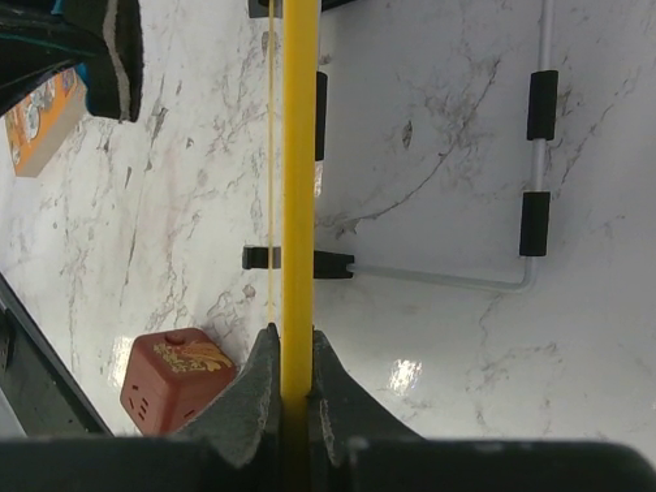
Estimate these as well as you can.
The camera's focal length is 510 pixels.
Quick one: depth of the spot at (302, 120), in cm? Roughly 9.0 cm
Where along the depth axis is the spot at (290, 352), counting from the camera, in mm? Roughly 95 mm
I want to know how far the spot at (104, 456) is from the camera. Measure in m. Roughly 0.033 m
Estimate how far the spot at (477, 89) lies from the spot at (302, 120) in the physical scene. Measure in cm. Roughly 17.4 cm
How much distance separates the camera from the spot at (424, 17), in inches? Roughly 10.1 in
